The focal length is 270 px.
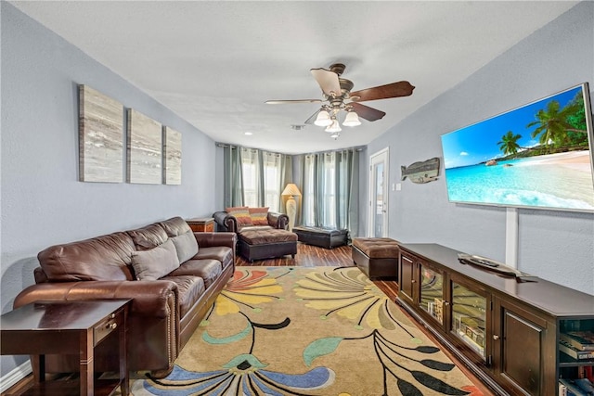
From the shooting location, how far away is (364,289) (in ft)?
11.4

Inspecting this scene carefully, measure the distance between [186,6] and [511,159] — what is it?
2508mm

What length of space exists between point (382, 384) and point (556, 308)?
1.08 metres

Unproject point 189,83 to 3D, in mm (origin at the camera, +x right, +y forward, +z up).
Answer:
(-1163, 2896, 1249)

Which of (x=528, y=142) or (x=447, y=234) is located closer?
(x=528, y=142)

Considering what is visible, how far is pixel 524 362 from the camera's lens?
148cm

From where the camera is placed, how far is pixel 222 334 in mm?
2367

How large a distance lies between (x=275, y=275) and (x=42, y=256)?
2.76 m

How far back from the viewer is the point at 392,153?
476cm

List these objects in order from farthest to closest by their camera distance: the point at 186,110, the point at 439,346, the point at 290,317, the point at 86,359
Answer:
1. the point at 186,110
2. the point at 290,317
3. the point at 439,346
4. the point at 86,359

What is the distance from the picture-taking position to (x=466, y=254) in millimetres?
2471

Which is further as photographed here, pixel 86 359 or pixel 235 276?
pixel 235 276

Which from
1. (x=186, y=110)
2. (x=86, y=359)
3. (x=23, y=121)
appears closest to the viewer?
(x=86, y=359)

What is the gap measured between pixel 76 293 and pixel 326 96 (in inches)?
93.2

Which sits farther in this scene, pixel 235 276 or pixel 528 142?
pixel 235 276

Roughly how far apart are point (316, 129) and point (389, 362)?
151 inches

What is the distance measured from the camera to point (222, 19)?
5.97 feet

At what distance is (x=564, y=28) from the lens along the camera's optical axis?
5.73ft

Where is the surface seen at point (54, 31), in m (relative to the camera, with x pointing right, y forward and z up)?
(-1.81, 1.99, 1.25)

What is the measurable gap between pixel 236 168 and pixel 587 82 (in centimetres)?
587

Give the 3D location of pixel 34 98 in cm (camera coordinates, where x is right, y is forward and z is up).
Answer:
(-184, 187, 70)

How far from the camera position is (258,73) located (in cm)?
264

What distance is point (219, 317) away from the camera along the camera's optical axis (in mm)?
2689
